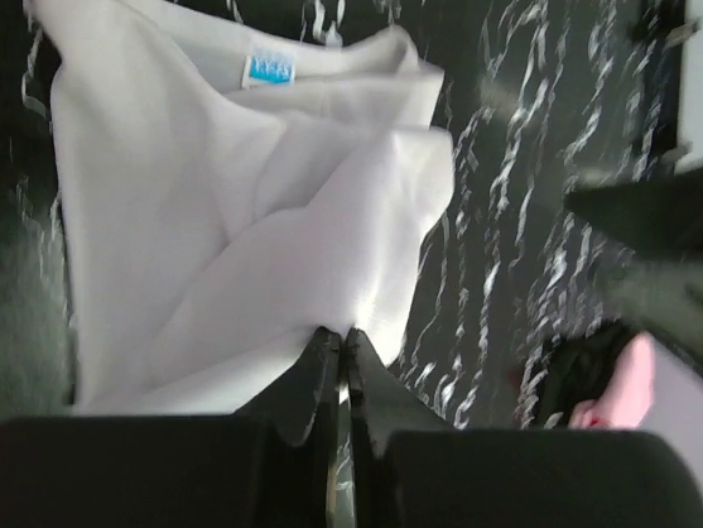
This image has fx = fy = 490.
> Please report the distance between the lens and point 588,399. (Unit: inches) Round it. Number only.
24
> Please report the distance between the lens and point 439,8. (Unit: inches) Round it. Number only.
12
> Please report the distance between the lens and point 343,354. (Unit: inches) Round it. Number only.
5
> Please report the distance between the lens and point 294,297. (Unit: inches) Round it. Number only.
6
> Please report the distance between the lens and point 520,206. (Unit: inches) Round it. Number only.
17
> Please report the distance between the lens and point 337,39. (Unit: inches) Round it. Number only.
11
